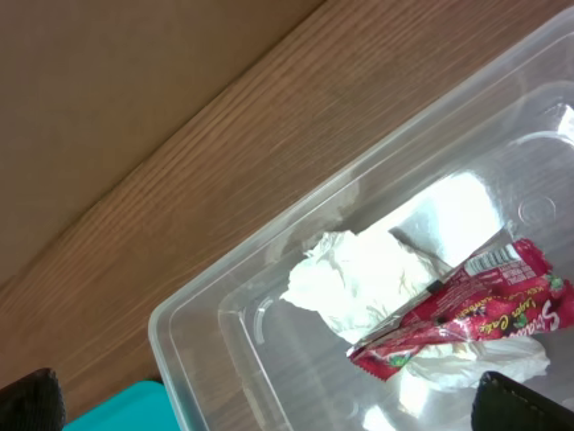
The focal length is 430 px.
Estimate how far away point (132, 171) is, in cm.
46.7
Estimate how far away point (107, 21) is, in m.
0.296
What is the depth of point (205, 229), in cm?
41.5
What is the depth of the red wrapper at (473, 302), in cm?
24.7
